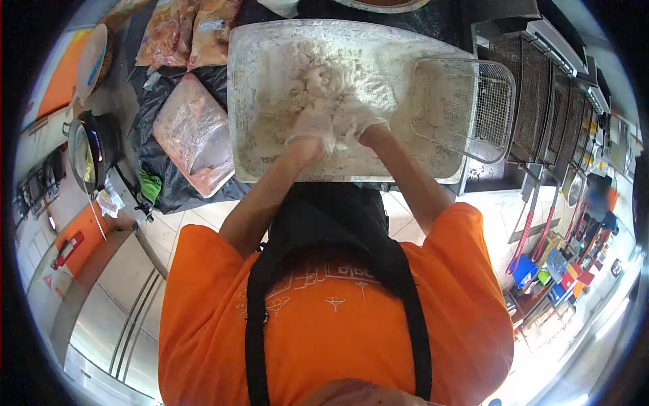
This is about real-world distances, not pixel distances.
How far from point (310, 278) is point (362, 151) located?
0.42m

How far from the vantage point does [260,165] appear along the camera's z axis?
43.3 cm

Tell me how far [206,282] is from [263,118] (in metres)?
0.40

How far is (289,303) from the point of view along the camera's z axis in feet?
0.62

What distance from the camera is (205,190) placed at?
0.55m

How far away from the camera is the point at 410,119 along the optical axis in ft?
1.62

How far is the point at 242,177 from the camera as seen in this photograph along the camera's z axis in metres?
0.40

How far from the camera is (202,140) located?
467 millimetres

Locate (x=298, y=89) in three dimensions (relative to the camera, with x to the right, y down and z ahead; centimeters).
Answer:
(-7.8, -26.7, 43.0)

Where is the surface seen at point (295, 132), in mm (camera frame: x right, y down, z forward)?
(-67, -133, 369)

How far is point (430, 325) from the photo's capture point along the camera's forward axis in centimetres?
16.7

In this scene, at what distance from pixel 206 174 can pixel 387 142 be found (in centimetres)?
50.1

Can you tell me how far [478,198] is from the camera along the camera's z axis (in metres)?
1.81

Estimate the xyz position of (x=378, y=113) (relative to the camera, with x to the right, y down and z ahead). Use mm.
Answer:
(118, -230, 485)

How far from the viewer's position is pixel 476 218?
0.28m
